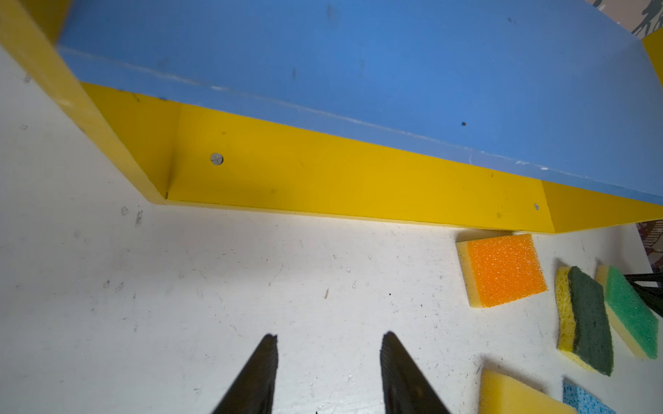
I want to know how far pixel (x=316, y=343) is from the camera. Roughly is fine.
21 cm

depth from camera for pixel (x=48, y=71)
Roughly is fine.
7 cm

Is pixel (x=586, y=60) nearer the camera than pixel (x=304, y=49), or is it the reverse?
pixel (x=304, y=49)

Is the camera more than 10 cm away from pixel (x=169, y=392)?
yes

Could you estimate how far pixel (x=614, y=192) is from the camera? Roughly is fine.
18 cm

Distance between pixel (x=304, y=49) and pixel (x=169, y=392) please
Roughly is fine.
21 cm

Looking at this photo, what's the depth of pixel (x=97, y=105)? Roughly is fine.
8 cm

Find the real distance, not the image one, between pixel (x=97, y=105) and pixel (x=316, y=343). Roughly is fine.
20 cm

